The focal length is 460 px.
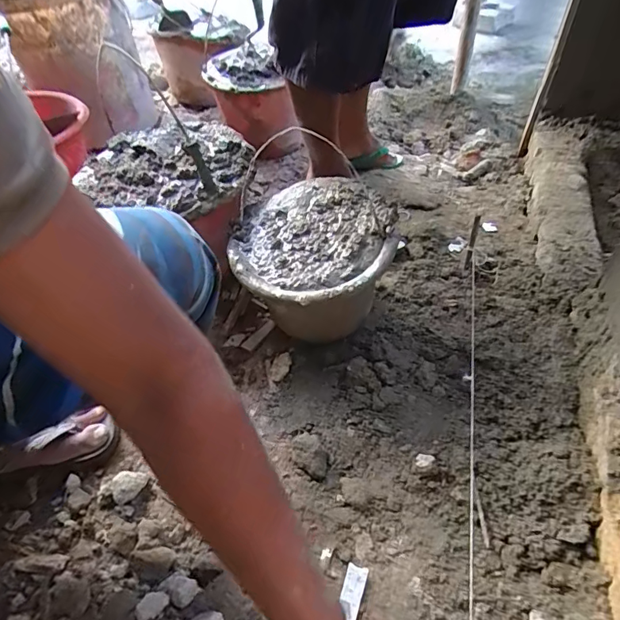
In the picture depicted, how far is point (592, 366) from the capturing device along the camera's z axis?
0.581 meters

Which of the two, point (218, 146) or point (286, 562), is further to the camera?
point (218, 146)

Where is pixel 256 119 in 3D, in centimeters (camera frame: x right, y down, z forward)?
(-12.4, -44.3, 106.6)

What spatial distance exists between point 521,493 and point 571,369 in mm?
189

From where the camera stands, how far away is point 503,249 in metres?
0.878

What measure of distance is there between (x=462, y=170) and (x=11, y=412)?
105.7 centimetres

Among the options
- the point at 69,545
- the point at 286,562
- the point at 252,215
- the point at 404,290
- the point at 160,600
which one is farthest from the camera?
the point at 404,290

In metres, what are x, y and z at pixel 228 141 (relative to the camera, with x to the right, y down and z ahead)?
(-0.131, -0.268, 0.731)

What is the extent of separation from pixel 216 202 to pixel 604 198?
0.862 m

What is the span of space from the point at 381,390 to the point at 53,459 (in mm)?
441

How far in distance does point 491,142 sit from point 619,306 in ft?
2.794

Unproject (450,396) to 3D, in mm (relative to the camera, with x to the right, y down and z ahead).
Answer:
(198, 122, 647)

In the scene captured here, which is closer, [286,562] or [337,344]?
[286,562]

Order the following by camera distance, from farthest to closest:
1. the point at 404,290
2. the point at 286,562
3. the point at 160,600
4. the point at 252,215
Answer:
the point at 404,290 > the point at 252,215 > the point at 160,600 > the point at 286,562

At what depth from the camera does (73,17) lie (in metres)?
1.015

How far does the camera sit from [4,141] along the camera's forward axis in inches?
8.04

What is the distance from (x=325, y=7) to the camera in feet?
1.774

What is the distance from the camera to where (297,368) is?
2.256 feet

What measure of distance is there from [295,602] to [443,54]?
231.9 cm

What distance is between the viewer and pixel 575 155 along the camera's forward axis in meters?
1.001

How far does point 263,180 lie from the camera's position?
3.718 feet

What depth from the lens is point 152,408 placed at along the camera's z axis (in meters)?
0.289
